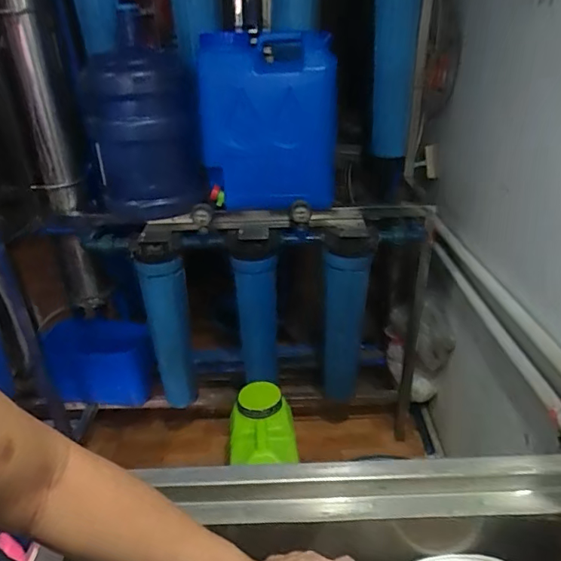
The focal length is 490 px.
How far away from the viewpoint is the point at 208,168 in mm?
1170

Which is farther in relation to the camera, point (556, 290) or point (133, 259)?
point (556, 290)

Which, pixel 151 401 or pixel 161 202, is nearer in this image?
pixel 161 202

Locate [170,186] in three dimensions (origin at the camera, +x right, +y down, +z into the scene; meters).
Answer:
(-0.264, -0.224, 1.166)

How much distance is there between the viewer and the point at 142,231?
123.7cm

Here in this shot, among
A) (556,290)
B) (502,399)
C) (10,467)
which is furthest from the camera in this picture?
(556,290)

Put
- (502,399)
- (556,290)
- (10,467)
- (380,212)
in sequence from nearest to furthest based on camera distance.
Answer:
(10,467)
(380,212)
(502,399)
(556,290)

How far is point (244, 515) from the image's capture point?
51.9 centimetres

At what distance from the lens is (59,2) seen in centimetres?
108.7

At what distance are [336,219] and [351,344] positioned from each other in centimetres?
43.1

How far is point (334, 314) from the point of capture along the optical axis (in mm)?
1425

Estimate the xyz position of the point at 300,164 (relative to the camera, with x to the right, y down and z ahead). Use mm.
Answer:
(49, -284, 1199)

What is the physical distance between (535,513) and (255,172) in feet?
2.901

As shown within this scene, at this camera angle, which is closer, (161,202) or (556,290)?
(161,202)

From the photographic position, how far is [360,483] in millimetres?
533

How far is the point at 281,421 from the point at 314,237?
19.03 inches

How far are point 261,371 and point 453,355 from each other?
57.6 centimetres

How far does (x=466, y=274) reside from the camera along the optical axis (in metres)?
1.239

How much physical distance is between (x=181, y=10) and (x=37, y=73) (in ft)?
1.180

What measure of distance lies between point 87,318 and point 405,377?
1.094 m

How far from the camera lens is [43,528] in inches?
14.80

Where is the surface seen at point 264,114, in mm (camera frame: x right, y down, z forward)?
(-36, -373, 1095)

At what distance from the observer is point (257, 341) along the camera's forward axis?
138.2 centimetres
